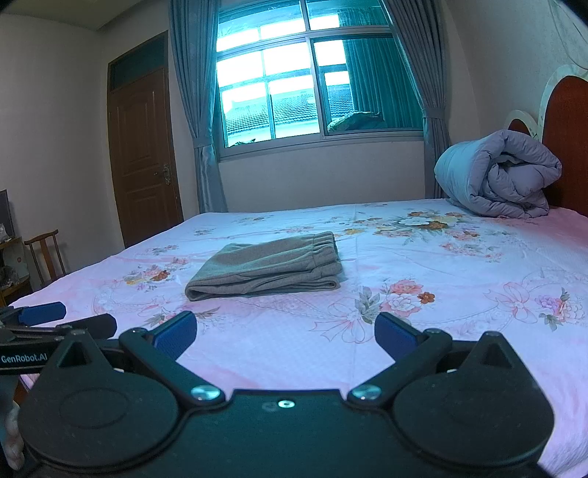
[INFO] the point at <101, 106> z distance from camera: 2.04 meters
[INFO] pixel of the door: <143, 158>
